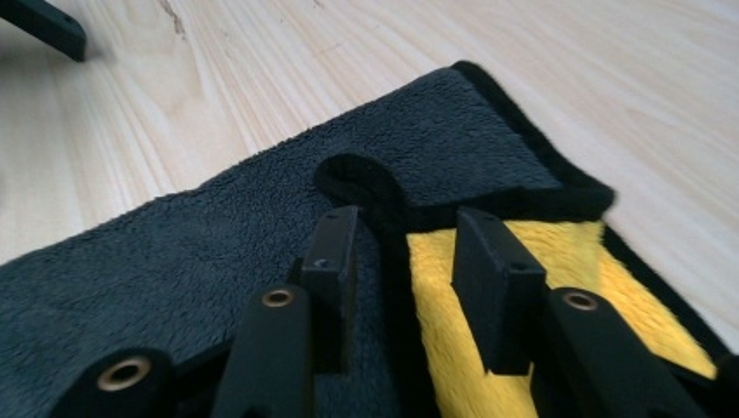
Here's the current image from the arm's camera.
From the camera, how far is the surface at (x=384, y=331) (mm)?
123 mm
Need the closer of the surface at (x=18, y=112) and the surface at (x=349, y=122) to the camera.
the surface at (x=349, y=122)
camera to the surface at (x=98, y=72) distance pls
Report lengths in mm.
211 mm
Range to the surface at (x=691, y=122) (mm)?
166 mm
What's the camera depth reading for the surface at (x=386, y=114) (mm)?
164 mm
Checking: how far is the surface at (x=497, y=100) from my camera right now (mm)?
156 mm
Please determine how far apart the surface at (x=349, y=122) and the surface at (x=18, y=112) are. Report lengths in mm.
181 mm
